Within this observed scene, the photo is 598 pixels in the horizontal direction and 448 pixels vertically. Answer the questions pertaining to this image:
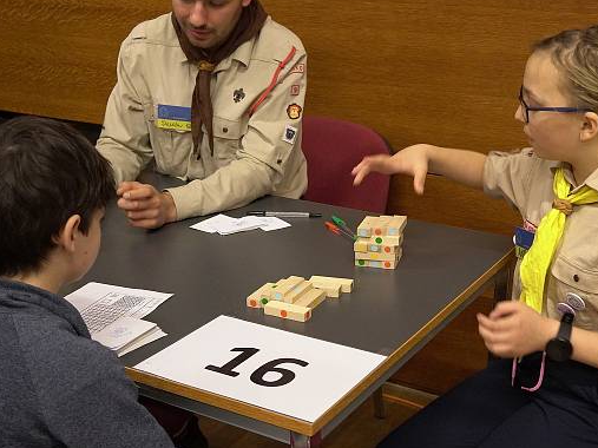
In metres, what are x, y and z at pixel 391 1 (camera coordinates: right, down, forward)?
(0.32, -0.78, 2.97)

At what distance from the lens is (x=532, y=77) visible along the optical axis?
1770 millimetres

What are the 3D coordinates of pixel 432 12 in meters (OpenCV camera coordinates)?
(0.46, -0.73, 2.90)

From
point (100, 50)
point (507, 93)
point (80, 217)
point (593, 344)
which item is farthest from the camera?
point (100, 50)

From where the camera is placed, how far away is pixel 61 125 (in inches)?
56.8

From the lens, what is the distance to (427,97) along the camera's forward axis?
9.80 ft

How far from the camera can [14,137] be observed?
136 centimetres

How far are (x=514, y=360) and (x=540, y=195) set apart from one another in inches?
15.8

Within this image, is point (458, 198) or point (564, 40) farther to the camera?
point (458, 198)

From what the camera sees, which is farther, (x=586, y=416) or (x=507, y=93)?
(x=507, y=93)

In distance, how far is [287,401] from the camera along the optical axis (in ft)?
4.63

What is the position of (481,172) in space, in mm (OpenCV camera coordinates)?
(475, -133, 2180)

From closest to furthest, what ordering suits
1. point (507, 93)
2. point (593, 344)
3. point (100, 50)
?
point (593, 344), point (507, 93), point (100, 50)

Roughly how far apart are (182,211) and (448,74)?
3.78 ft

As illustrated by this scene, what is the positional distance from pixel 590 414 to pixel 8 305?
1.17 meters

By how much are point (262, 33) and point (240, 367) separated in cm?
137

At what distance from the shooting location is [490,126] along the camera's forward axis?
2.88 meters

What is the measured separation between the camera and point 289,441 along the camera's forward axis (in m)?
1.40

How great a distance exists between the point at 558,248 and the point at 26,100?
9.93ft

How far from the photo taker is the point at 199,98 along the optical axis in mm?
2590

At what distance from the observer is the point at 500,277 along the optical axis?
2123mm

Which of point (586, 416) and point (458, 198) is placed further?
point (458, 198)

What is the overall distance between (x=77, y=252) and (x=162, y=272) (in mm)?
566
